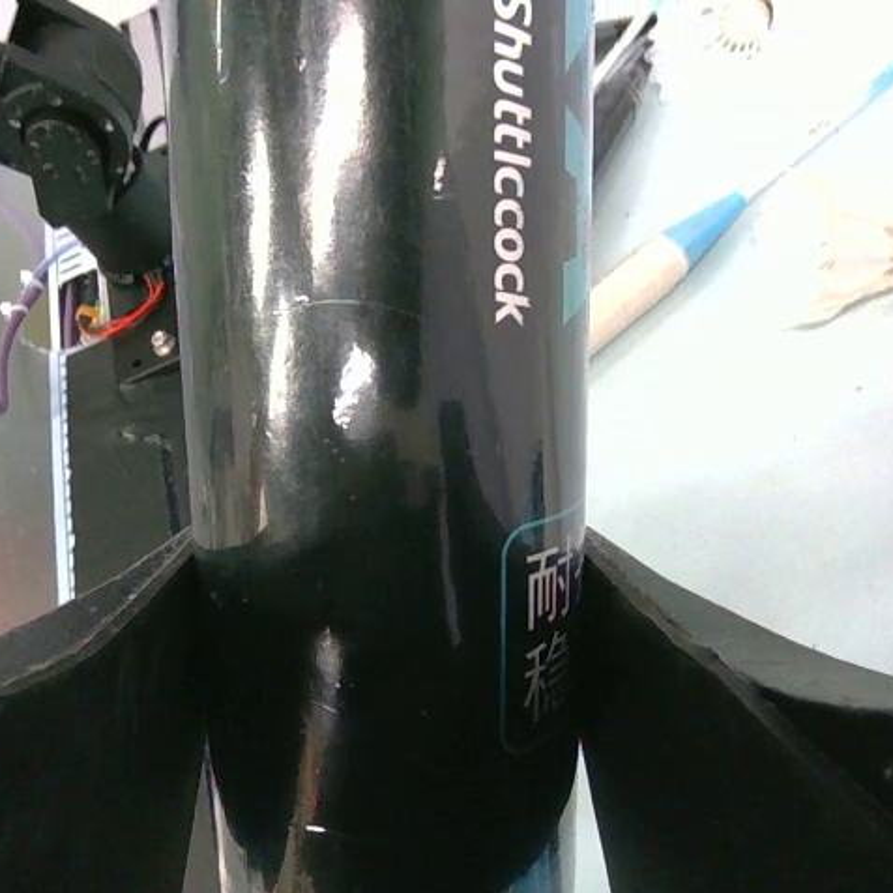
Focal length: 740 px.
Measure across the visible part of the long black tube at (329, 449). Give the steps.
Actual size: about 5.9 cm
Edges: (190, 449), (585, 449)
Apparent size = 585 - 190 = 395 px
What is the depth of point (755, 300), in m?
0.341
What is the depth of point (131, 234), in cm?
42.3
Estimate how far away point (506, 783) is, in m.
0.101
